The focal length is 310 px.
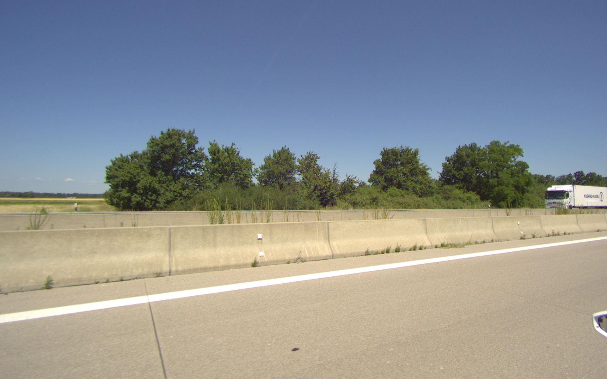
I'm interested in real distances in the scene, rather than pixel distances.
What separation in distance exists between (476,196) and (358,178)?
2409 centimetres

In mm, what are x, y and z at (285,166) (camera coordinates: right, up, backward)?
(-2634, 3253, -41220)

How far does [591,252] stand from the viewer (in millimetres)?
8485

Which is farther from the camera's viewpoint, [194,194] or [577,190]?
[577,190]

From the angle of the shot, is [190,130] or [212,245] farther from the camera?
[190,130]

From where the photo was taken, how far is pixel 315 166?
40769mm

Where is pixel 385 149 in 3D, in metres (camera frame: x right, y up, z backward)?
(13.59, 6.86, -52.77)

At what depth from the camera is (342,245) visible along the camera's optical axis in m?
7.53

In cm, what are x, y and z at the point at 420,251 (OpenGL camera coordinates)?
(302, -150, -818)

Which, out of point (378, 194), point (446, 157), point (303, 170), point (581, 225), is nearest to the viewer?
point (581, 225)

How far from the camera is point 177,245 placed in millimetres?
5711

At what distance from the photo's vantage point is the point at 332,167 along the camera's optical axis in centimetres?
4362

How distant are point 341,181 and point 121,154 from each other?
26.3m

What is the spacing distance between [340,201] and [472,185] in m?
32.3

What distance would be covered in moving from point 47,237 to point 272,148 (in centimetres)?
3757

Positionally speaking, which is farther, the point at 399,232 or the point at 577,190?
the point at 577,190

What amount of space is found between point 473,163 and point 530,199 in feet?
54.6

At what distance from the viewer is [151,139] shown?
30969 millimetres

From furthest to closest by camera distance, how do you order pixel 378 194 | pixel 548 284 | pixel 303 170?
pixel 378 194 > pixel 303 170 > pixel 548 284

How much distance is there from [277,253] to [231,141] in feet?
108

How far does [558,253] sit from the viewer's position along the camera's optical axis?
326 inches

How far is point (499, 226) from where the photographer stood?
11282mm

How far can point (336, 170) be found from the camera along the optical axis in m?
43.8
